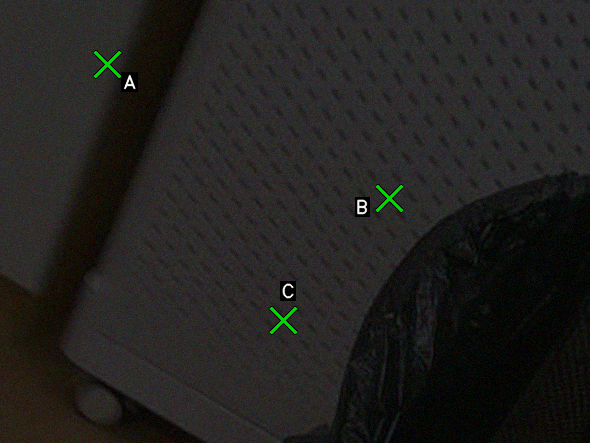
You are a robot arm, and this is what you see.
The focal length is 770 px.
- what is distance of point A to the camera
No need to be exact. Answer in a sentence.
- It's 673 mm away.
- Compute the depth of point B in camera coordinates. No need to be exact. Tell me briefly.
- About 605 mm from the camera.
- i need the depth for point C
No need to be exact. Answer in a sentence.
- It's roughly 661 mm from the lens.
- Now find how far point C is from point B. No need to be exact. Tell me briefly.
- About 145 mm, straight-line.
